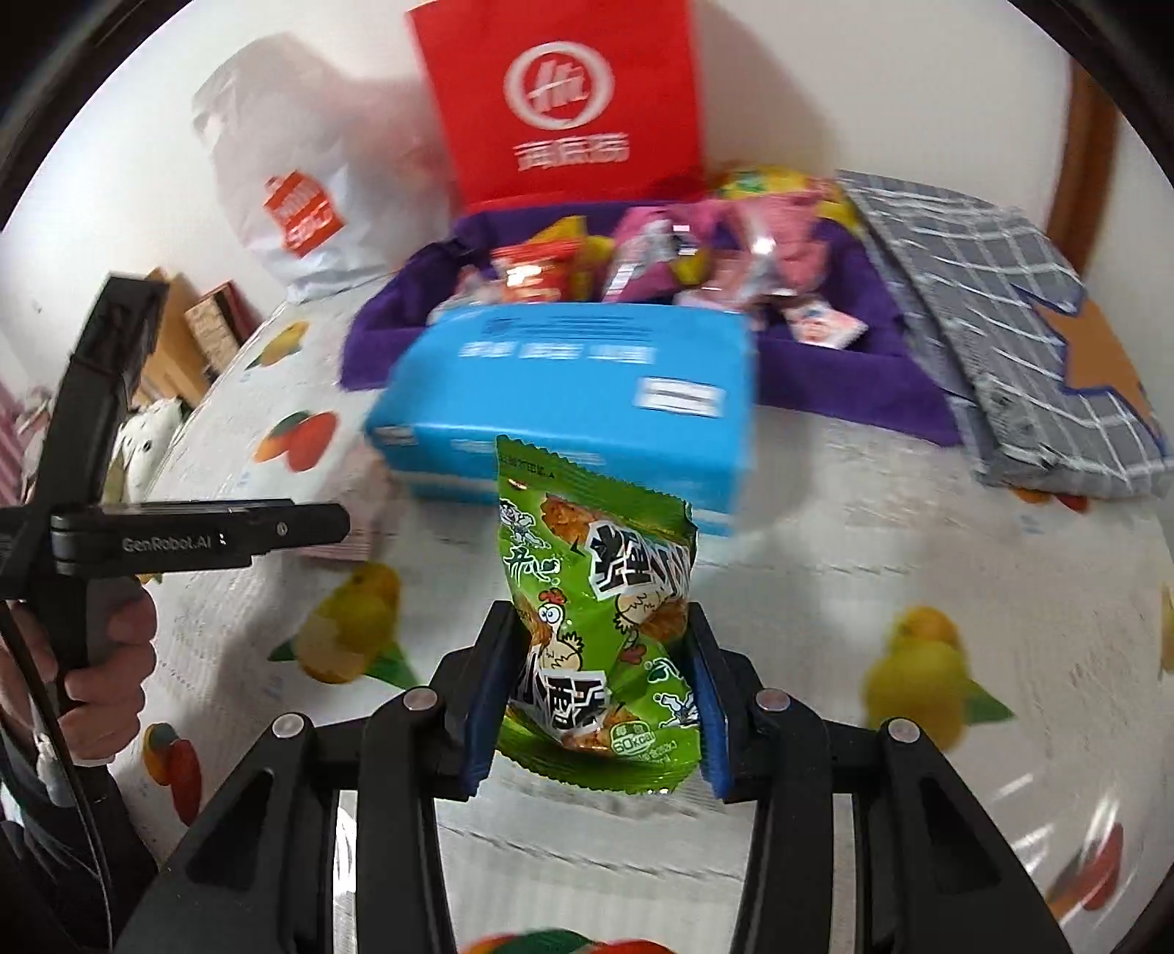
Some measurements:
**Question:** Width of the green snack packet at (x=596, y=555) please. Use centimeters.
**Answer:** 3.7

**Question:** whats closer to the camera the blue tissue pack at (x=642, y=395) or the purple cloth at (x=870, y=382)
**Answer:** blue tissue pack

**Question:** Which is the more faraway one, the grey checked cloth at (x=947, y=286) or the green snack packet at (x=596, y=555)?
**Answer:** grey checked cloth

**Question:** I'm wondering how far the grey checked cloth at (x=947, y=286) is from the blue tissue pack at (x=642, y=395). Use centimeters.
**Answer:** 22.9

